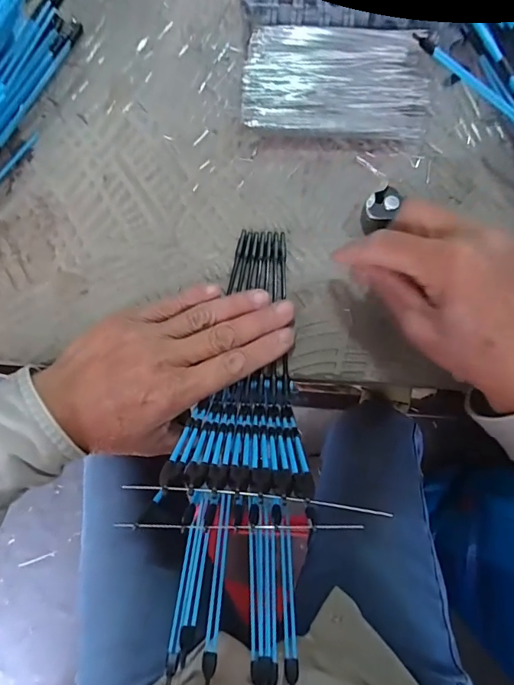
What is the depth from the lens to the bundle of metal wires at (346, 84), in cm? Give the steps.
Edges: (242, 78), (429, 88)
Actual size across the line of sight ≈ 13.4 cm
Apparent size = √((429 - 242)² + (88 - 78)²) = 187 px
Focal length ≈ 430 px
Distance = focal length × actual size / apparent size = 430 × 13.4 / 187 = 30.8 cm
